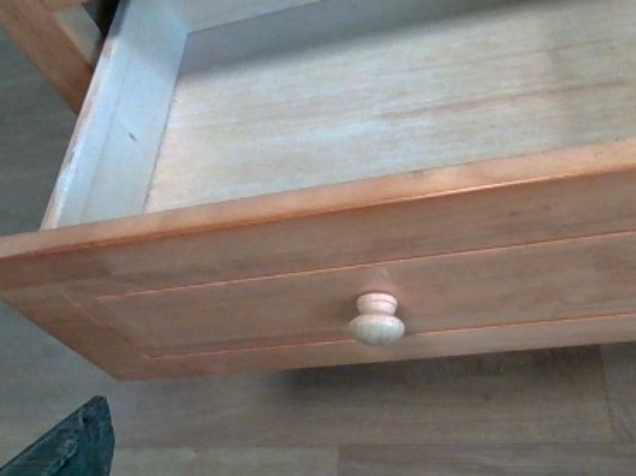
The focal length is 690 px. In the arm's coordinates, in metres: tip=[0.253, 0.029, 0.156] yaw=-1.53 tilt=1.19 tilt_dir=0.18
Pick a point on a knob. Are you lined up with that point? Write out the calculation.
Knob: at (373, 320)
Where the gripper would land if it went straight down: below the image
Error right in the image: about -0.041 m
Error up in the image: about 0.119 m
Image right, in the arm's axes = (cos(yaw), sin(yaw)) = (cos(-1.53), sin(-1.53)) = (0.041, -0.999)
Image up, in the arm's axes = (-sin(yaw), cos(yaw)) = (0.999, 0.041)
Move = error right * image right + error up * image up = -0.041 * (0.041, -0.999) + 0.119 * (0.999, 0.041) = (0.117, 0.046) m
Goal = tip + move = (0.253, 0.029) + (0.117, 0.046) = (0.370, 0.075) m
Length of the move = sqrt(0.117^2 + 0.046^2) = 0.126 m
Lined up (within 0.02 m)? 0.126 >= 0.02, so no
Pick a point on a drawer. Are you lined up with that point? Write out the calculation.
Drawer: at (459, 268)
Where the gripper would land if it went straight down: below the image
Error right in the image: about 0.000 m
Error up in the image: about 0.130 m
Image right, in the arm's axes = (cos(yaw), sin(yaw)) = (cos(-1.53), sin(-1.53)) = (0.041, -0.999)
Image up, in the arm's axes = (-sin(yaw), cos(yaw)) = (0.999, 0.041)
Move = error right * image right + error up * image up = 0.000 * (0.041, -0.999) + 0.130 * (0.999, 0.041) = (0.130, 0.005) m
Goal = tip + move = (0.253, 0.029) + (0.130, 0.005) = (0.383, 0.034) m
Length of the move = sqrt(0.130^2 + 0.005^2) = 0.130 m
Lined up (within 0.02 m)? 0.130 >= 0.02, so no
